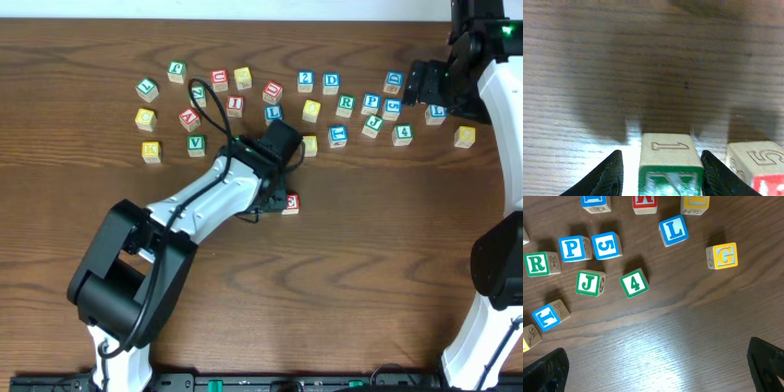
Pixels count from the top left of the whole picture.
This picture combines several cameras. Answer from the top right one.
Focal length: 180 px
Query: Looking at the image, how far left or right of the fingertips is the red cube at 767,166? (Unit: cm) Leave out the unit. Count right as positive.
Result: +5.4
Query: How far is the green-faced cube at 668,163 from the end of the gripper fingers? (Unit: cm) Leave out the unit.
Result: 2.0
